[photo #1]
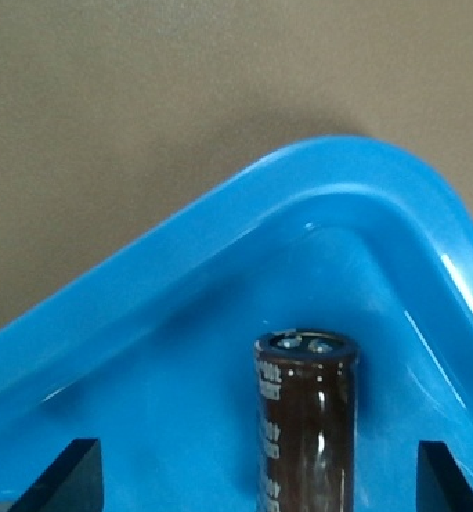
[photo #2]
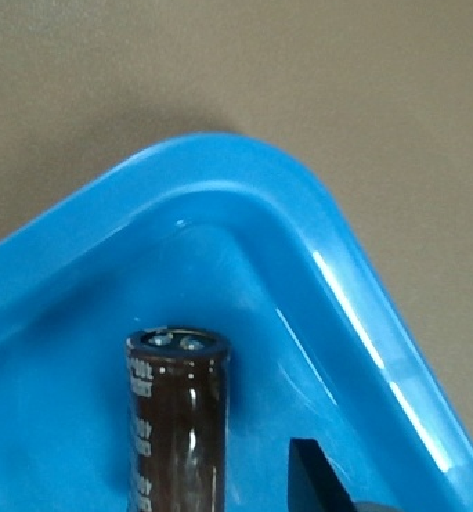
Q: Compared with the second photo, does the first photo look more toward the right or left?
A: left
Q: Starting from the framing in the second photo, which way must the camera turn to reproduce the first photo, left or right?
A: left
